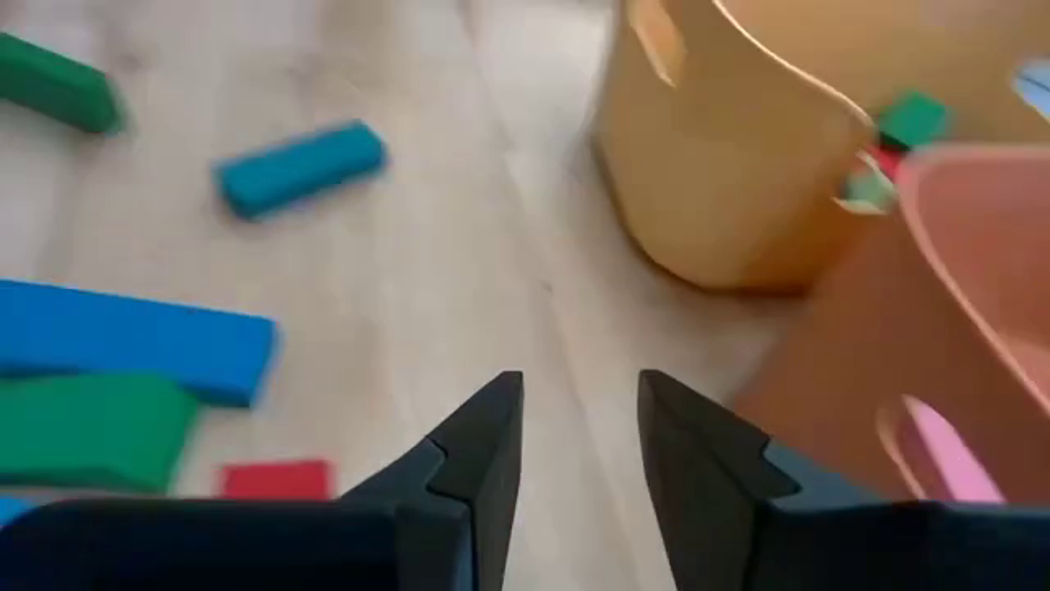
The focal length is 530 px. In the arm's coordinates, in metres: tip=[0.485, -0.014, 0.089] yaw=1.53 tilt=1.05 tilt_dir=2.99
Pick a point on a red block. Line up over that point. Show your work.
Red block: pixel (283, 481)
Where the gripper would land: (507, 519)
Offset right in the image ≈ -0.068 m
Offset up in the image ≈ -0.003 m
Image right, in the arm's axes = (cos(yaw), sin(yaw)) = (cos(1.53), sin(1.53)) = (0.041, 0.999)
Image up, in the arm's axes = (-sin(yaw), cos(yaw)) = (-0.999, 0.041)
Move = offset right × image right + offset up × image up = -0.068 × (0.041, 0.999) + (-0.003) × (-0.999, 0.041) = (0.000, -0.068) m
Target = tip + move = (0.485, -0.014) + (0.000, -0.068) = (0.485, -0.082) m
Distance to move = √(0.000² + (-0.068)²) = 0.068 m
Lined up before the move (within 0.02 m)? 0.068 ≥ 0.02, so no
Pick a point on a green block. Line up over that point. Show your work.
Green block: pixel (92, 427)
Where the gripper would land: (507, 519)
Offset right in the image ≈ -0.125 m
Offset up in the image ≈ 0.010 m
Image right, in the arm's axes = (cos(yaw), sin(yaw)) = (cos(1.53), sin(1.53)) = (0.041, 0.999)
Image up, in the arm's axes = (-sin(yaw), cos(yaw)) = (-0.999, 0.041)
Move = offset right × image right + offset up × image up = -0.125 × (0.041, 0.999) + 0.010 × (-0.999, 0.041) = (-0.015, -0.124) m
Target = tip + move = (0.485, -0.014) + (-0.015, -0.124) = (0.470, -0.138) m
Distance to move = √((-0.015)² + (-0.124)²) = 0.125 m
Lined up before the move (within 0.02 m)? 0.125 ≥ 0.02, so no
